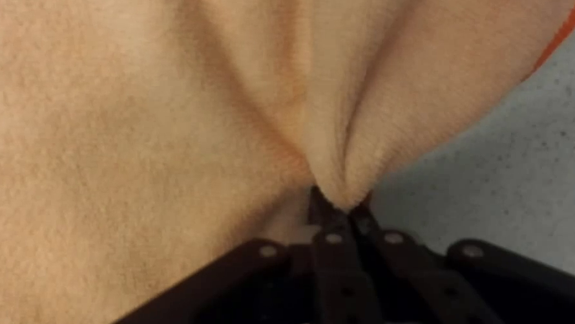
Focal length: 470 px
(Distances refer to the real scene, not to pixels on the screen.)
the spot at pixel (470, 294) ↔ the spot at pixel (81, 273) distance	11.9 centimeters
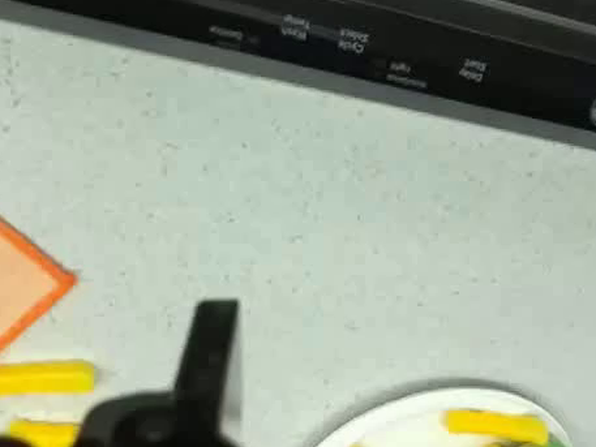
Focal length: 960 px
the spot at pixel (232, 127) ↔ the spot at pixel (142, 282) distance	8.7 centimeters
